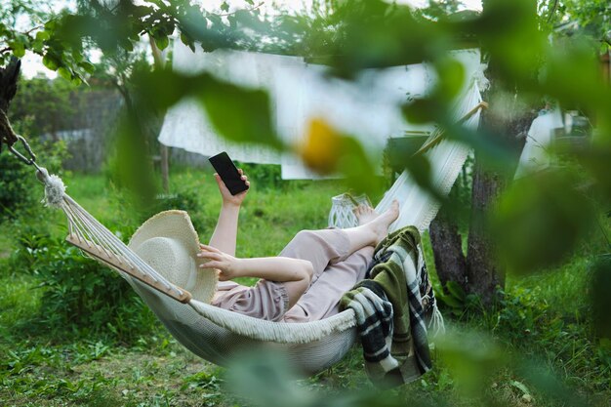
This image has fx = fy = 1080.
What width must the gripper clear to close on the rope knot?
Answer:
0.07 m
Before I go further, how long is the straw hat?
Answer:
0.46 m
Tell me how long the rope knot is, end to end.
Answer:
0.16 m
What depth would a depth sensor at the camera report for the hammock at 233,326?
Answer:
4.23 m
